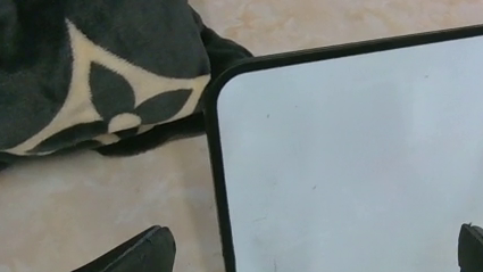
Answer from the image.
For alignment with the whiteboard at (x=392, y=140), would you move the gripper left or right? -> Right
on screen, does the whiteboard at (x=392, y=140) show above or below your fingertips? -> Above
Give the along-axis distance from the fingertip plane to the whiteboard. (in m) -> 0.119 metres
